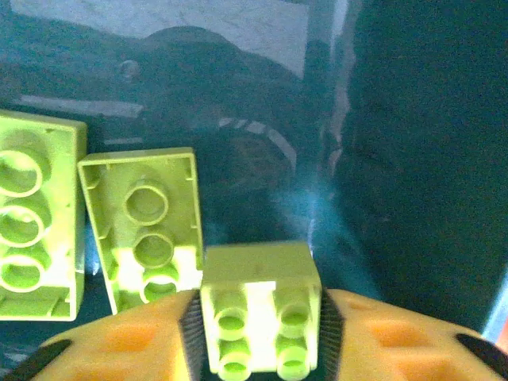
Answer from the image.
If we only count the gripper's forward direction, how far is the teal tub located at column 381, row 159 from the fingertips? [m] Around 0.020 m
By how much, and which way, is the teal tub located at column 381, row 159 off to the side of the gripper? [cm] 3.6 cm to the right
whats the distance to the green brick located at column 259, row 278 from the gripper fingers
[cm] Around 1.6 cm
